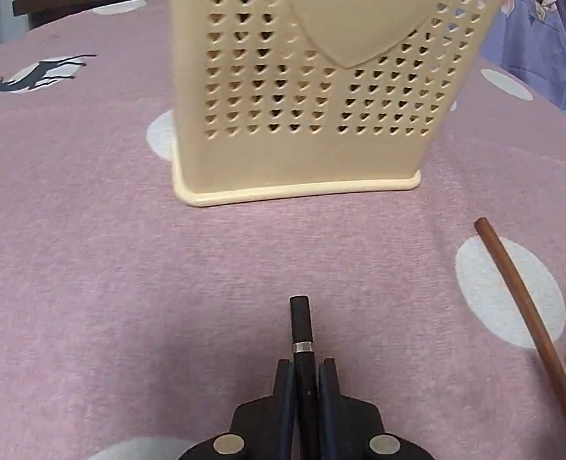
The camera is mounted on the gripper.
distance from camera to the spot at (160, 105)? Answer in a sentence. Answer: Along the camera's viewing axis, the spot at (160, 105) is 0.236 meters out.
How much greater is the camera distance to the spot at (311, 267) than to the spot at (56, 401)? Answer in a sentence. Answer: The offset in depth of the spot at (311, 267) relative to the spot at (56, 401) is 0.053 meters.
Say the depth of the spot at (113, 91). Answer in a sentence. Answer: The camera's distance to the spot at (113, 91) comes out to 0.245 meters.
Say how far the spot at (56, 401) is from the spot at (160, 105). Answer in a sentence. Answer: distance from the spot at (56, 401) to the spot at (160, 105) is roughly 0.190 meters
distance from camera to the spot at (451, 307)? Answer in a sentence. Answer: The z-distance from the camera to the spot at (451, 307) is 0.154 meters.
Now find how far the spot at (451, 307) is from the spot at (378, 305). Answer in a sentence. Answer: The vector from the spot at (378, 305) to the spot at (451, 307) has a length of 0.035 meters.
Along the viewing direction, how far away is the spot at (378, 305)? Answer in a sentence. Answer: As far as I can tell, the spot at (378, 305) is 0.151 meters from the camera.
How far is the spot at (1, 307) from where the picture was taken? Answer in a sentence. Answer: The spot at (1, 307) has a depth from the camera of 0.127 meters.
